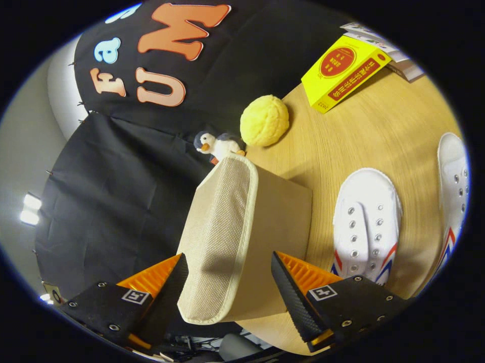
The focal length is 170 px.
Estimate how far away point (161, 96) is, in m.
0.70
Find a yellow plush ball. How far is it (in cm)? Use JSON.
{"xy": [265, 116], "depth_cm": 37.3}
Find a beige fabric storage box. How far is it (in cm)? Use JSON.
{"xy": [248, 220], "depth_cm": 18.6}
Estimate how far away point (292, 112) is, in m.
0.44
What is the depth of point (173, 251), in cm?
92.9
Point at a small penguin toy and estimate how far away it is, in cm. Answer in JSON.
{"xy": [219, 146], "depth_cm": 62.9}
